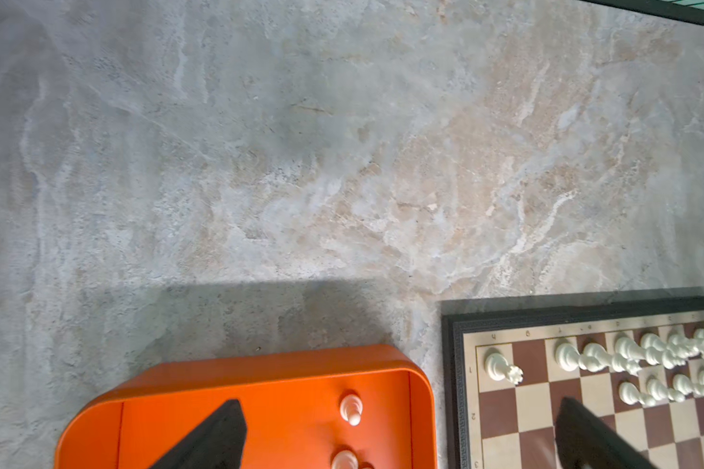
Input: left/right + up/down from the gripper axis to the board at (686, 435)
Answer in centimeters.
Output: The sideways and vertical offset from the gripper's axis to the board at (686, 435) is 25.7 cm to the right and 19.6 cm down.
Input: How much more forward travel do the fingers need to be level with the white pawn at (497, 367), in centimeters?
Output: Around 10.7 cm to go.
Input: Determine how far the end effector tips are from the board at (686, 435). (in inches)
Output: About 13.5 in.
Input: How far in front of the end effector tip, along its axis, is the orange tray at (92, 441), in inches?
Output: The orange tray at (92, 441): 1.8 in.
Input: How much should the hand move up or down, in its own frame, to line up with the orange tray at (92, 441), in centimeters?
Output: For the arm to point straight at the orange tray at (92, 441), its up/down shift in the tool frame is 8.1 cm down.
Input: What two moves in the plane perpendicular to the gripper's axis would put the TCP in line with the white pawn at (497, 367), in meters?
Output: To line the gripper up with the white pawn at (497, 367) in its own frame, it should move 0.074 m to the right and 0.105 m down.
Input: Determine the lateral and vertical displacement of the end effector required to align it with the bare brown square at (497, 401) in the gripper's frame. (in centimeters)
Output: Move 7.6 cm to the right and 13.3 cm down.
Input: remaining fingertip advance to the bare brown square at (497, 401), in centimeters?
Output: Roughly 10.2 cm.
